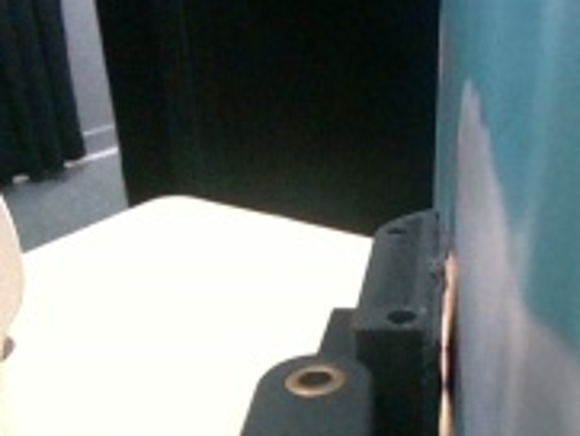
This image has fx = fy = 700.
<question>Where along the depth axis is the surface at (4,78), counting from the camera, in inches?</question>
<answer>87.3</answer>
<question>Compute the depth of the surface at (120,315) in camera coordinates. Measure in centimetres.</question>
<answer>46.5</answer>
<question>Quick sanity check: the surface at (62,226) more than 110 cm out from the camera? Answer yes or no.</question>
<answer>yes</answer>
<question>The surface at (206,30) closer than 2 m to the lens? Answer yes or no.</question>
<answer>yes</answer>
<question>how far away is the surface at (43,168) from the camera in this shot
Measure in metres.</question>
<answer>2.369</answer>
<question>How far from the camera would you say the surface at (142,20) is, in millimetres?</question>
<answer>1399</answer>
